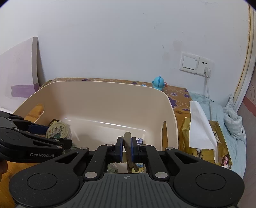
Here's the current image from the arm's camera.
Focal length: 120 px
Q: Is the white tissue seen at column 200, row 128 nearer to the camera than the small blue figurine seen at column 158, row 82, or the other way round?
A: white tissue
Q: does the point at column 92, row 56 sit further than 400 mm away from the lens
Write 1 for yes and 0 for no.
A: 1
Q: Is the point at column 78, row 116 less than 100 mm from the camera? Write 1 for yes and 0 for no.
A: 0
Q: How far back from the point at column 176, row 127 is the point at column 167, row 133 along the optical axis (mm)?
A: 29
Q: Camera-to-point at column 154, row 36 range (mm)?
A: 424
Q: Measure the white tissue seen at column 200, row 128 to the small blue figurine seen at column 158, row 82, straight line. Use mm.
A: 268
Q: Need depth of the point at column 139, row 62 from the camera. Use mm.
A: 510
